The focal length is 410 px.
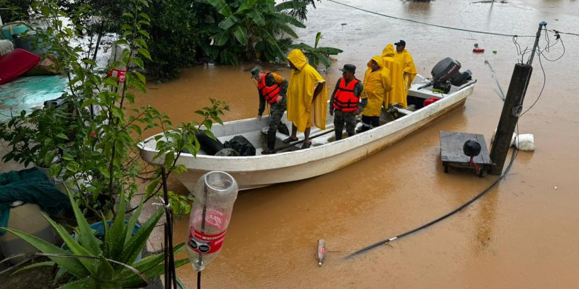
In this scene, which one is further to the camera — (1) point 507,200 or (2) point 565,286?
(1) point 507,200

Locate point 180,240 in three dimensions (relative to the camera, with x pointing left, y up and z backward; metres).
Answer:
(1.29, -1.14, -4.82)

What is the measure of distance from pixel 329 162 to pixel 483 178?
245 centimetres

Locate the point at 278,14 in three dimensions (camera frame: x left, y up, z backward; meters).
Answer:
(0.29, 3.51, -10.99)

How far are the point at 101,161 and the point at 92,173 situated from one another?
0.51 meters

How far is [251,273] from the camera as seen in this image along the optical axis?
4.44 m

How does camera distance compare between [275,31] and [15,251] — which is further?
[275,31]

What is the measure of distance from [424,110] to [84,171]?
229 inches

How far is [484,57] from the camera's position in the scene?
42.1ft

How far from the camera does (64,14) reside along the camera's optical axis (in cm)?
338

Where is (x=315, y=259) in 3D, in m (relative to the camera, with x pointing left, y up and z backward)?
(-0.30, -1.31, -4.62)

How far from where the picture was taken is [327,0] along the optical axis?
24.8 m

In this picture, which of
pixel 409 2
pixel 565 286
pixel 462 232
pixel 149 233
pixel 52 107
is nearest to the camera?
pixel 149 233

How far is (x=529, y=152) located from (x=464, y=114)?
1.89 metres

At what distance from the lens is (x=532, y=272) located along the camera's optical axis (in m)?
4.55

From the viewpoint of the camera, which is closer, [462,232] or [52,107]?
[52,107]

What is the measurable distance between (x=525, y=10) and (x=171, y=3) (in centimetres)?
2011

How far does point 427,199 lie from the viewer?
583 cm

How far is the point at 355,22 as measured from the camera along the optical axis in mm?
18266

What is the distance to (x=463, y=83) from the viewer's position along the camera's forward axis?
8.89 metres

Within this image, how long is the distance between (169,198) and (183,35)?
7719mm

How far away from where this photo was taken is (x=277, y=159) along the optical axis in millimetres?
5070

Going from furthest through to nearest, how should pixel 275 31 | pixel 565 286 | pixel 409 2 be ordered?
pixel 409 2
pixel 275 31
pixel 565 286
